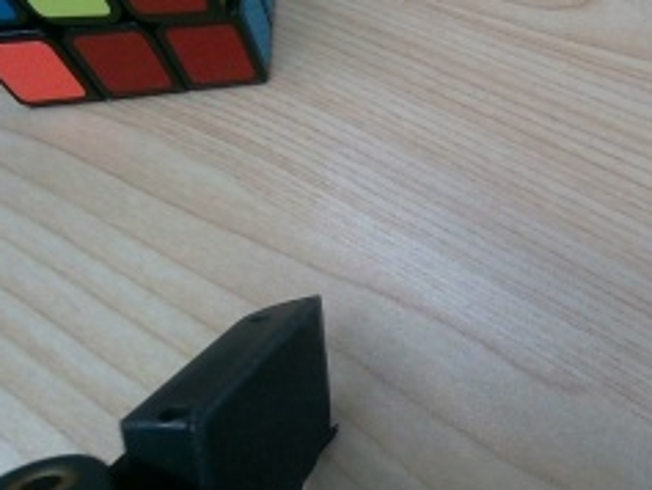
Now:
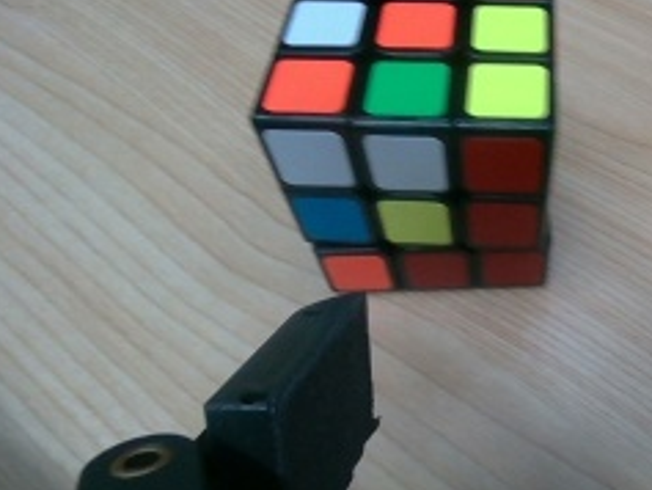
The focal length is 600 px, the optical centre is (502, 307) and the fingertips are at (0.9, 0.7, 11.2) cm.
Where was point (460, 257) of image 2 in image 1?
[141, 38]
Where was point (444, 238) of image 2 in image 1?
[100, 6]
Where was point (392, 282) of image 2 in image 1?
[82, 85]
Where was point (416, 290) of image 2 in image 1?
[118, 97]
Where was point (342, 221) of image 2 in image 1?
out of view
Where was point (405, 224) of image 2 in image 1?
out of view
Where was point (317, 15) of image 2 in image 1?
out of view
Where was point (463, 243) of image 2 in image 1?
[128, 13]
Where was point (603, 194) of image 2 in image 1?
out of view
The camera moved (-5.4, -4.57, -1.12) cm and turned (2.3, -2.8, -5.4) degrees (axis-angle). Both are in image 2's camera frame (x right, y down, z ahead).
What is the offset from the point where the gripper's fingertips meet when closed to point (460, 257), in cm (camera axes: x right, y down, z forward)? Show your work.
In image 1: (141, 38)
Lens distortion: small
Corrected for the turn = (141, 38) rotated by (-2.3, 2.8, 5.4) degrees = (210, 43)
Disparity in x = 210 − 460 = -250 px
Pixels from centre = 210 − 502 = -292 px
Depth = (focal length × move right − pixels from centre × move ahead) / disparity = (600 × (-5.4) − (-292) × (-1.12)) / (-250) = (-3240 − 327.04) / (-250) = -3567.04 / (-250) = 14.3 cm
Right of the camera = (x − centre x) × depth / focal length = (460 − 502) × 14.3 / 600 = -1.0 cm
Down from the camera = (y − centre y) × depth / focal length = (257 − 307) × 14.3 / 600 = -1.2 cm
Offset = (right, down, depth) − fingertips = (-1.0, -1.2, 14.3) − (0.9, 0.7, 11.2) = (-1.9, -1.9, 3.1) cm
Between the fingers? no
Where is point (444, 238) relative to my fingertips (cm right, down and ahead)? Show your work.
In image 1: (100, 6)
Lens distortion: small
Corrected for the turn = (100, 6) rotated by (-2.3, 2.8, 5.4) degrees = (176, 11)
Disparity in x = 176 − 444 = -268 px
Pixels from centre = 176 − 502 = -326 px
Depth = (focal length × move right − pixels from centre × move ahead) / disparity = (600 × (-5.4) − (-326) × (-1.12)) / (-268) = (-3240 − 365.12) / (-268) = -3605.12 / (-268) = 13.5 cm
Right of the camera = (x − centre x) × depth / focal length = (444 − 502) × 13.5 / 600 = -1.3 cm
Down from the camera = (y − centre y) × depth / focal length = (238 − 307) × 13.5 / 600 = -1.6 cm
Offset = (right, down, depth) − fingertips = (-1.3, -1.6, 13.5) − (0.9, 0.7, 11.2) = (-2.2, -2.3, 2.3) cm
Between the fingers? no
